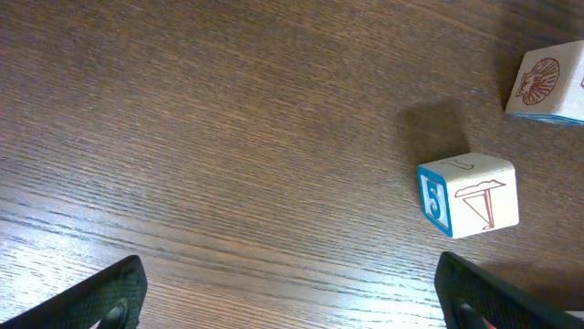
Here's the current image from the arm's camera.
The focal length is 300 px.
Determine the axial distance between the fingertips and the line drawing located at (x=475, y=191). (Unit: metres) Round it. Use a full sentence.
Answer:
The approach-axis offset between the TCP and the line drawing located at (x=475, y=191) is 0.04 metres.
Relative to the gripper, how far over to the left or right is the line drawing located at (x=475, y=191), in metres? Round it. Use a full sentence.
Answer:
Measured sideways from the fingers, the position of the line drawing located at (x=475, y=191) is 0.08 metres to the right.
